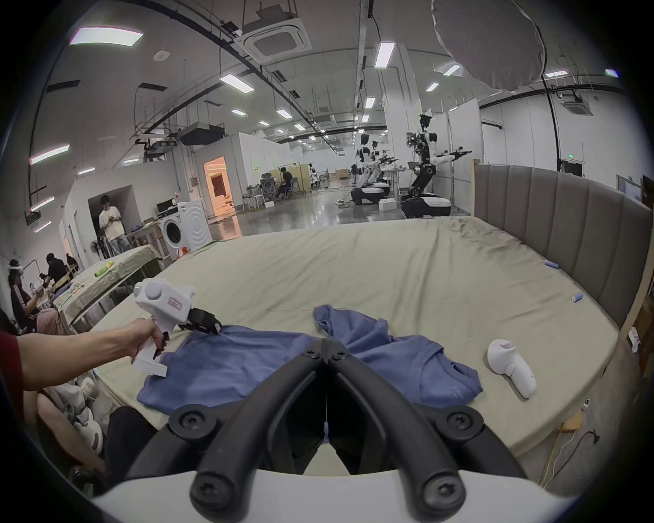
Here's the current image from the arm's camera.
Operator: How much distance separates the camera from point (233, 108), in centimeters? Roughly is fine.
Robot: 586
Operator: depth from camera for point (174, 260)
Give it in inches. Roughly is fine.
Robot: 99
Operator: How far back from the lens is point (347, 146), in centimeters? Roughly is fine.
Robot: 687
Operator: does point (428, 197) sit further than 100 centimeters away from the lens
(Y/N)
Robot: Y.
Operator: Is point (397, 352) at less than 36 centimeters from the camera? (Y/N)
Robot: Y.
